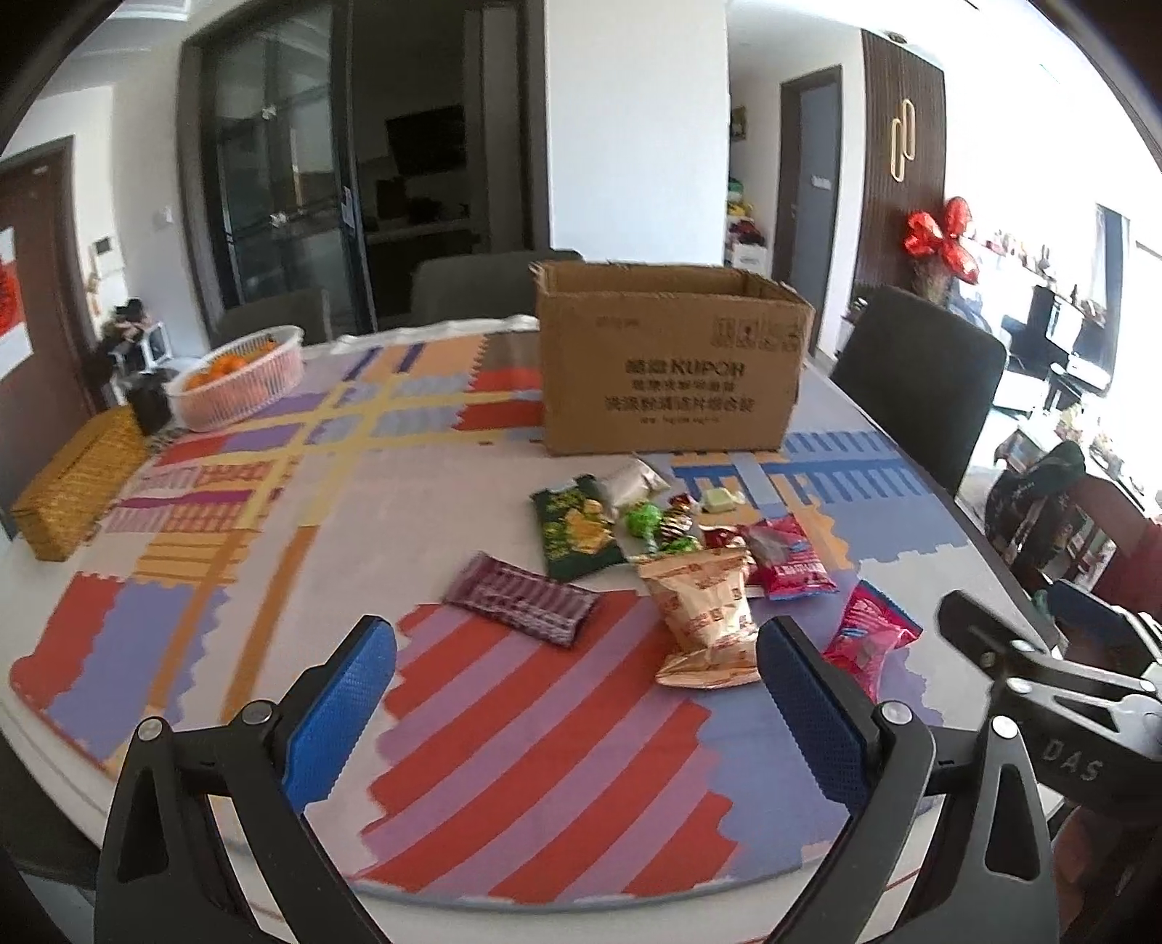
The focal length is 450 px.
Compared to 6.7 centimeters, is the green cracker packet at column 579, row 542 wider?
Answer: No.
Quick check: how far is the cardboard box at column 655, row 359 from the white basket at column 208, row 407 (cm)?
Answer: 62 centimeters.
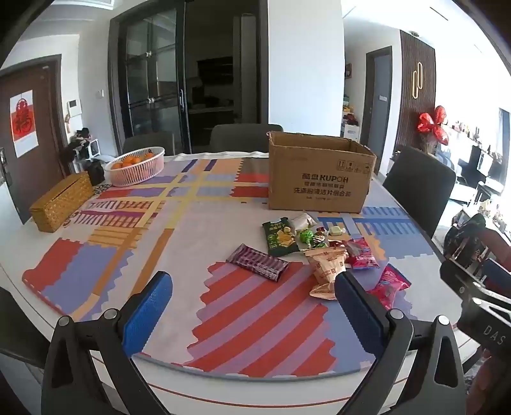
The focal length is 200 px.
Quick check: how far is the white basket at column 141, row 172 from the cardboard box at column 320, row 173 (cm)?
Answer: 57 centimeters.
